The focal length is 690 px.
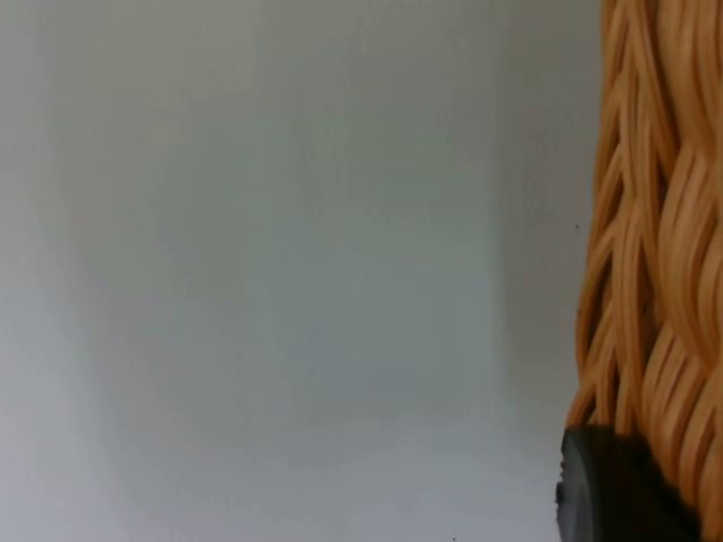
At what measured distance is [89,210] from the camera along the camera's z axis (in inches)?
8.70

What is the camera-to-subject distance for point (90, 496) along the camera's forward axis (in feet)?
0.778

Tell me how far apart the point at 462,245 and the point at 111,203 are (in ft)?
0.416

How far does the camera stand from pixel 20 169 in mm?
213

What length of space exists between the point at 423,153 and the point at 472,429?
4.47 inches

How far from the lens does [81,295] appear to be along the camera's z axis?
225 millimetres

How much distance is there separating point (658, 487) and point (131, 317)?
172mm

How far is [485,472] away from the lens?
28.8 cm

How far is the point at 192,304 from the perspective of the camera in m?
0.237

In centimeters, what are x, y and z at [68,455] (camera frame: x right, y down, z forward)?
(-9.9, 5.7, 23.2)

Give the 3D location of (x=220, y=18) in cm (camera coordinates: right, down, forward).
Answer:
(-4.6, -8.5, 22.3)

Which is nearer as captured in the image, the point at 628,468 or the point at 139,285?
the point at 628,468

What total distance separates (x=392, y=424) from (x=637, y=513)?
160mm

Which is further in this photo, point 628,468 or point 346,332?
point 346,332

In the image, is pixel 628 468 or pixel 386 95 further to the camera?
pixel 386 95

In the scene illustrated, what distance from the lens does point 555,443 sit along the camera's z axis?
11.71 inches

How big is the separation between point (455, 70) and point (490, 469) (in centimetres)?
16.0

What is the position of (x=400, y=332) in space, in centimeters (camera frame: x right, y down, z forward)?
(1.3, 1.9, 26.4)

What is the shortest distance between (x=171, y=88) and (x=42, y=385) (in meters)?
0.104

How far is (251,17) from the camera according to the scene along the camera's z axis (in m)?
0.226

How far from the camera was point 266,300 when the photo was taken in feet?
0.804
